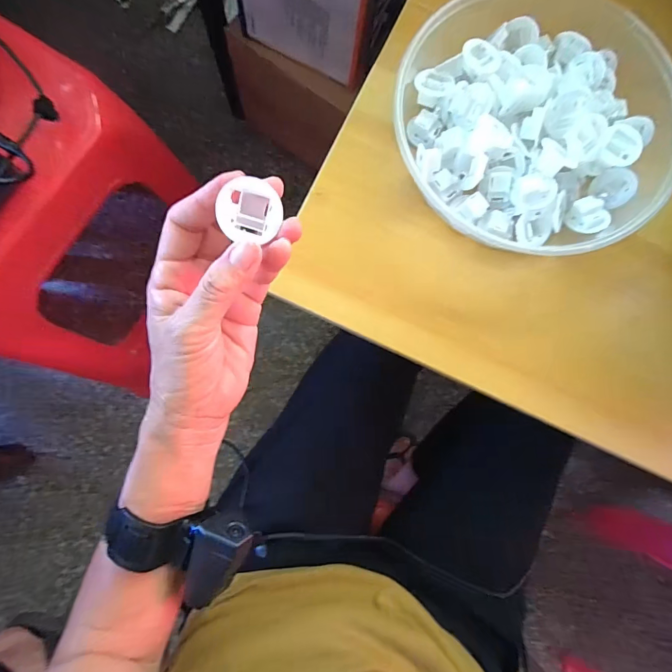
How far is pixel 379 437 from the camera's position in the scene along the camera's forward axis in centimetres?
46.1

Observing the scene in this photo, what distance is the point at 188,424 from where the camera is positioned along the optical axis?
0.233 m

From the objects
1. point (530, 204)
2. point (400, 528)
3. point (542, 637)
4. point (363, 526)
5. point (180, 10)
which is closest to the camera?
point (530, 204)

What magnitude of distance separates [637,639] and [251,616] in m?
0.953

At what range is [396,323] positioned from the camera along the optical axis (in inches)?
12.74

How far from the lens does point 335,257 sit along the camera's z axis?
32.6 cm

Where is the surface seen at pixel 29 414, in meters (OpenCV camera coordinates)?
(-0.638, 0.166, 0.795)

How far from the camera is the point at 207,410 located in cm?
23.6

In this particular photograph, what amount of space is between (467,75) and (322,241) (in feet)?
0.603

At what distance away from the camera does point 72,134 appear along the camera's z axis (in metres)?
0.410

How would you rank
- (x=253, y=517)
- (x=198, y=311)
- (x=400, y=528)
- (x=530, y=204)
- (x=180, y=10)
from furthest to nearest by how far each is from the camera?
(x=180, y=10)
(x=400, y=528)
(x=253, y=517)
(x=530, y=204)
(x=198, y=311)

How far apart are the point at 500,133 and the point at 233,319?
256mm

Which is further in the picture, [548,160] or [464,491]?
[464,491]

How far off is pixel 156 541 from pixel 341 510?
22.5 centimetres

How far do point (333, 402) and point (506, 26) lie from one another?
385 mm

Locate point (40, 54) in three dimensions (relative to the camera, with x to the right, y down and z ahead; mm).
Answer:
(-312, -296, 417)

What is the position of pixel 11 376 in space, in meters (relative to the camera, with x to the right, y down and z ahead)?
(-0.668, 0.086, 0.790)

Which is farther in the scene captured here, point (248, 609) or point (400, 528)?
point (400, 528)

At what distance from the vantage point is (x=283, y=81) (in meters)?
0.867

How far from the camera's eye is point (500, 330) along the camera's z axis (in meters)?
0.322

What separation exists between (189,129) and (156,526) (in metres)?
0.900

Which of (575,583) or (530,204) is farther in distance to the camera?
(575,583)

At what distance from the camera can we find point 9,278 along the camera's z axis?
0.408 m
